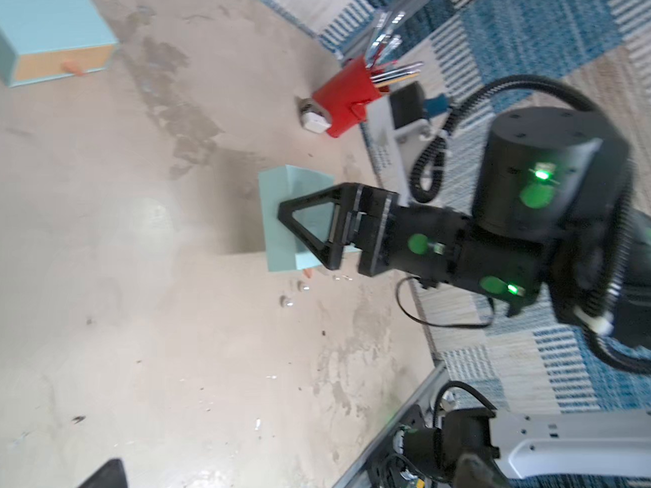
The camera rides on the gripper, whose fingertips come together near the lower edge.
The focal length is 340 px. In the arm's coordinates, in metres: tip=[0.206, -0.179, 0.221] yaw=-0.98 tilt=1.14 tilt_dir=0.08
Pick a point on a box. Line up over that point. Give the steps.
Box: pixel (40, 34)
Where the gripper would land: (71, 460)
Offset right in the image ≈ -0.096 m
Offset up in the image ≈ 0.259 m
Image right, in the arm's axes = (cos(yaw), sin(yaw)) = (cos(-0.98), sin(-0.98)) = (0.557, -0.830)
Image up, in the arm's axes = (-sin(yaw), cos(yaw)) = (0.830, 0.557)
Move = offset right × image right + offset up × image up = -0.096 × (0.557, -0.830) + 0.259 × (0.830, 0.557) = (0.161, 0.224) m
New position = tip + move = (0.206, -0.179) + (0.161, 0.224) = (0.367, 0.045) m
Distance to move = √(0.161² + 0.224²) = 0.276 m
Lined up to begin with (within 0.02 m)? 0.276 ≥ 0.02, so no
